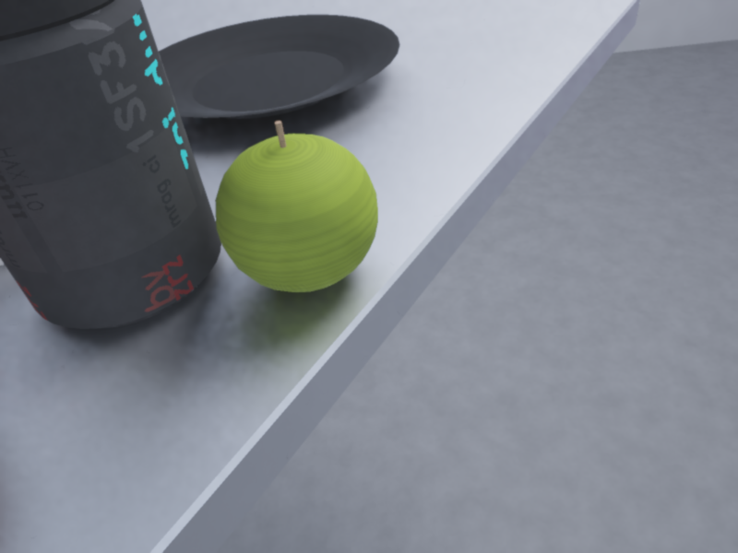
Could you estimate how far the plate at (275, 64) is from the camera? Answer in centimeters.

47.1

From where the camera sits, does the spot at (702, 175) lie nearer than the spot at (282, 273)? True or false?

false

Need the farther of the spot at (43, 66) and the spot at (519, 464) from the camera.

spot at (519, 464)

